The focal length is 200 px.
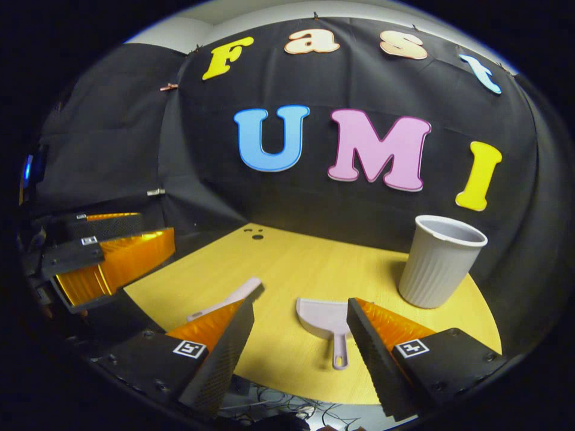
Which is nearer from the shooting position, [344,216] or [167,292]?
[167,292]

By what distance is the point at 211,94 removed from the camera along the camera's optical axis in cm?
57.9

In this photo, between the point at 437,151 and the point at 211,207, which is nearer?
the point at 437,151

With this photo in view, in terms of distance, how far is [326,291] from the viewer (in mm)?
462

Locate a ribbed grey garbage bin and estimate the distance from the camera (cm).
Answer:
[440,260], 31.1 cm

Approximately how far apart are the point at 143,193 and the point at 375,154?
3.277 feet

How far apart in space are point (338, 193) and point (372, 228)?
18.3cm

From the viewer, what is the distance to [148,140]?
0.65 m

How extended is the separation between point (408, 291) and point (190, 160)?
100.9cm

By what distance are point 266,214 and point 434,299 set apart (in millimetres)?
664

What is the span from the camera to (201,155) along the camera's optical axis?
2.432 ft

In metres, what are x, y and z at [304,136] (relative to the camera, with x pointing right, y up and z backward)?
(0.050, 0.282, -0.552)

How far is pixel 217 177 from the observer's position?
2.501 feet

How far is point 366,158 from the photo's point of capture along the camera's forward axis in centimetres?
50.6

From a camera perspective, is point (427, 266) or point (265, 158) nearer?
point (427, 266)

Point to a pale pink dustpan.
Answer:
(324, 317)

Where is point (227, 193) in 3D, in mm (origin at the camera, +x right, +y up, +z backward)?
(-253, 108, -780)

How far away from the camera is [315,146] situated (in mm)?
555

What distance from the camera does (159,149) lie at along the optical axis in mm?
696

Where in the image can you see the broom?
(233, 297)
